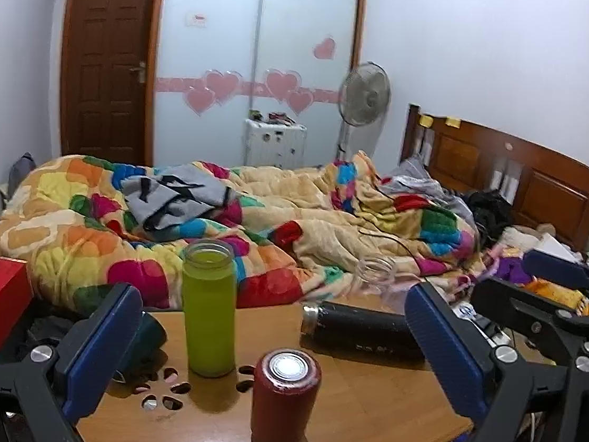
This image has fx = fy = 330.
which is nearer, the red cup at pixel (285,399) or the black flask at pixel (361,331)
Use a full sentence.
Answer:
The nearer to the camera, of the red cup at pixel (285,399) and the black flask at pixel (361,331), is the red cup.
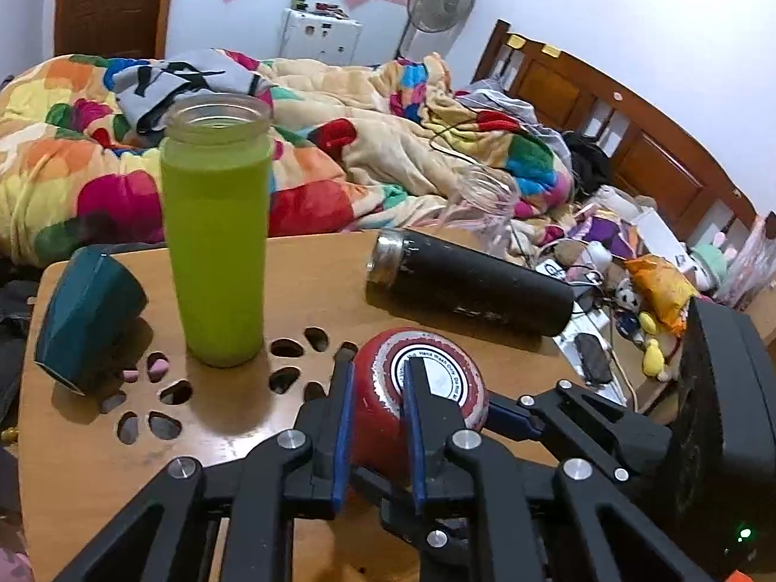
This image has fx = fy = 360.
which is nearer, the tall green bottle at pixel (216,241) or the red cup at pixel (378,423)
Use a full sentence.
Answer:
The nearer to the camera, of the tall green bottle at pixel (216,241) and the red cup at pixel (378,423), is the red cup.
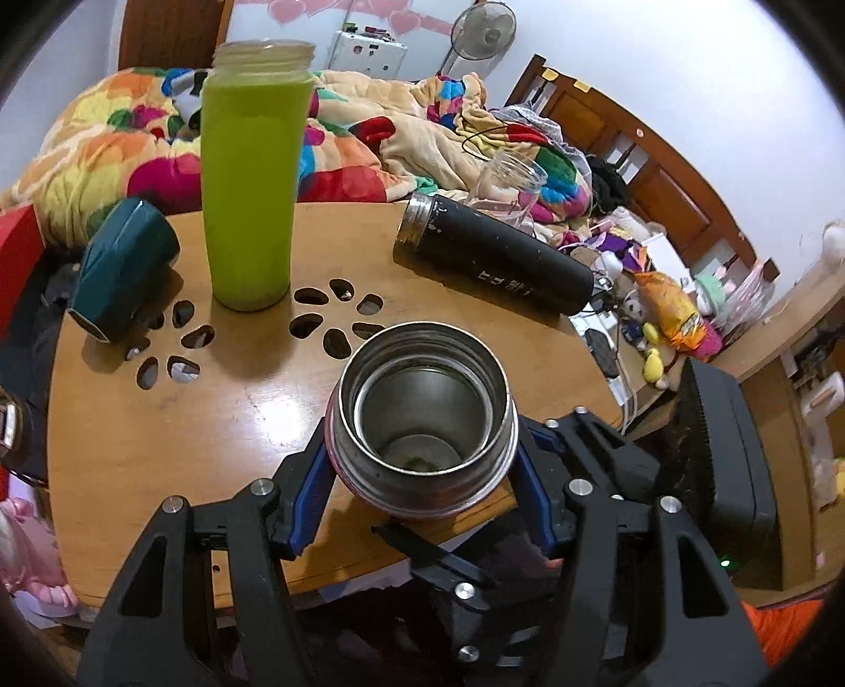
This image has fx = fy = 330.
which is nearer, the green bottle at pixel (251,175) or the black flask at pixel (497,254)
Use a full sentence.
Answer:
The nearer to the camera, of the green bottle at pixel (251,175) and the black flask at pixel (497,254), is the green bottle.
